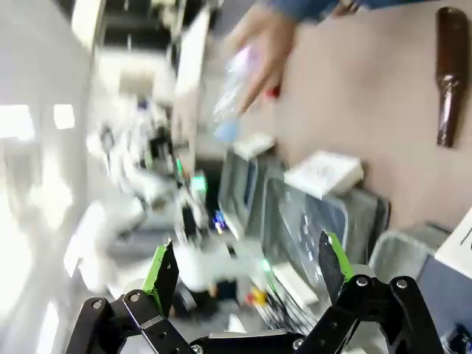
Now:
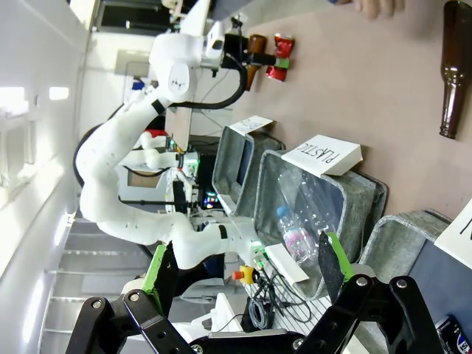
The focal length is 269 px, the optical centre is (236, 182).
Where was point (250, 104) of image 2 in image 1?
[252, 123]
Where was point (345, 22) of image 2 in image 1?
[339, 37]
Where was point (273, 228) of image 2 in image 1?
[281, 250]
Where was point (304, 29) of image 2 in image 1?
[300, 47]
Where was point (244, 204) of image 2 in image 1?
[251, 227]
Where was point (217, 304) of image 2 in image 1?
[230, 325]
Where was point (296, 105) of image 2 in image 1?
[296, 123]
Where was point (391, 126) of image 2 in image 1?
[390, 140]
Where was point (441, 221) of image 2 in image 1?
[442, 232]
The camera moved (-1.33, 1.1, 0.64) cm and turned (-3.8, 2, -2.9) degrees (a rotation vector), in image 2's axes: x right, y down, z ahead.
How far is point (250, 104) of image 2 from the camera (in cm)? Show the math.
In image 1: (252, 123)
Lens distortion: small
Corrected for the turn = (252, 123) rotated by (3.8, -2, 2.9) degrees = (246, 105)
Shift in x = 246 − 250 = -4 px, too small to triangulate
Estimated depth ≈ 91.0 cm
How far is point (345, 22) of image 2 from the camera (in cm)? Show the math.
In image 1: (339, 37)
Lens distortion: too large to triangulate
Estimated depth ≈ 47.3 cm
